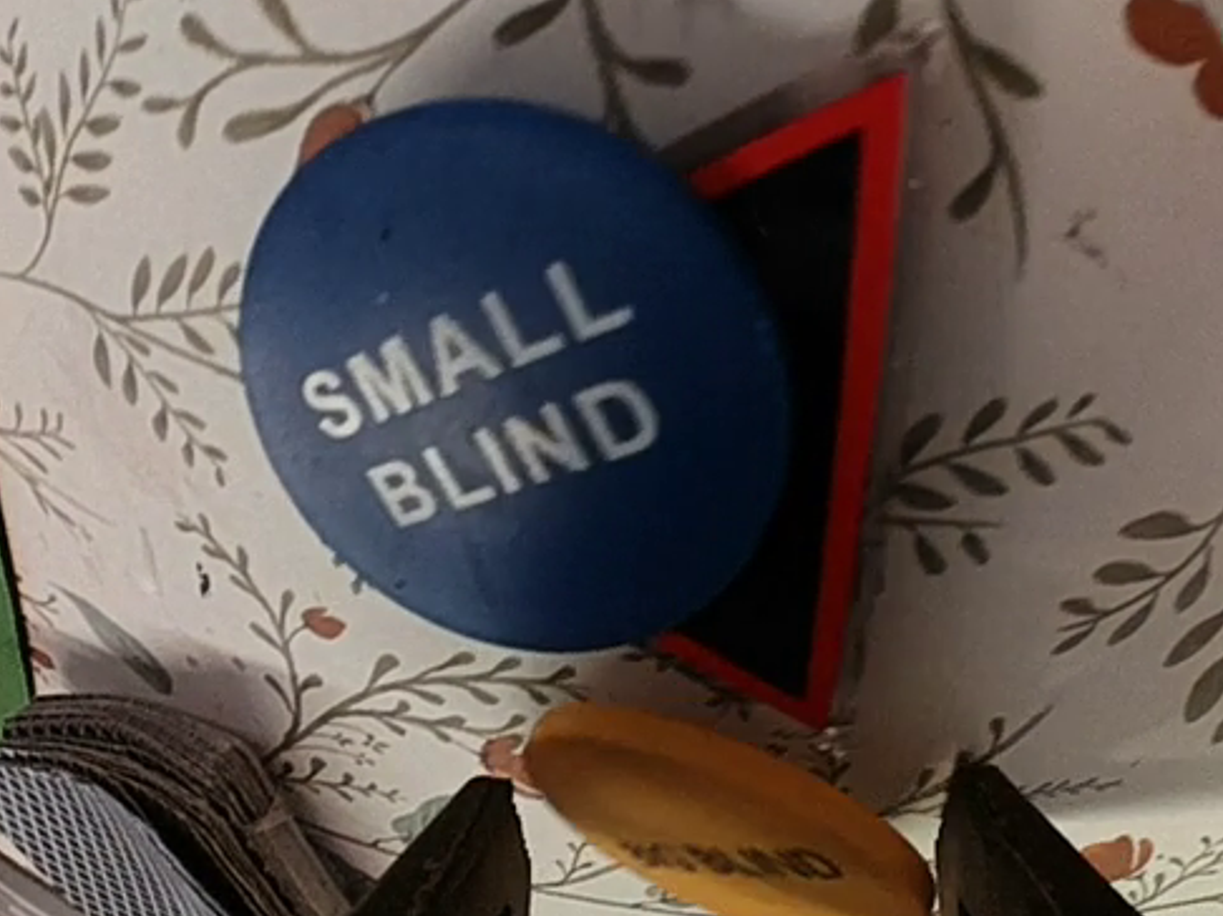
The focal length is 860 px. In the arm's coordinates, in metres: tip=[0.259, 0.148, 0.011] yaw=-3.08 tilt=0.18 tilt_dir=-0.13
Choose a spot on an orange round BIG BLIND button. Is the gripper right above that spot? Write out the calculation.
Orange round BIG BLIND button: pixel (720, 821)
Where the gripper would land: (733, 813)
Error right in the image ~ 0.000 m
Error up in the image ~ 0.006 m
Image right, in the arm's axes = (cos(yaw), sin(yaw)) = (cos(-3.08), sin(-3.08)) = (-0.998, -0.062)
Image up, in the arm's axes = (-sin(yaw), cos(yaw)) = (0.062, -0.998)
Move = error right * image right + error up * image up = 0.000 * (-0.998, -0.062) + 0.006 * (0.062, -0.998) = (0.000, -0.006) m
Target = tip + move = (0.259, 0.148) + (0.000, -0.006) = (0.259, 0.142) m
Distance to move = sqrt(0.000**2 + (-0.006)**2) = 0.006 m
Lined up (within 0.02 m)? 0.006 < 0.02, so yes
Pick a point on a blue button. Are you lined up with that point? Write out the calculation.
Blue button: pixel (512, 366)
Where the gripper would land: (733, 813)
Error right in the image ~ -0.014 m
Error up in the image ~ 0.061 m
Image right, in the arm's axes = (cos(yaw), sin(yaw)) = (cos(-3.08), sin(-3.08)) = (-0.998, -0.062)
Image up, in the arm's axes = (-sin(yaw), cos(yaw)) = (0.062, -0.998)
Move = error right * image right + error up * image up = -0.014 * (-0.998, -0.062) + 0.061 * (0.062, -0.998) = (0.018, -0.060) m
Target = tip + move = (0.259, 0.148) + (0.018, -0.060) = (0.277, 0.088) m
Distance to move = sqrt(0.018**2 + (-0.060)**2) = 0.063 m
Lined up (within 0.02 m)? 0.063 >= 0.02, so no
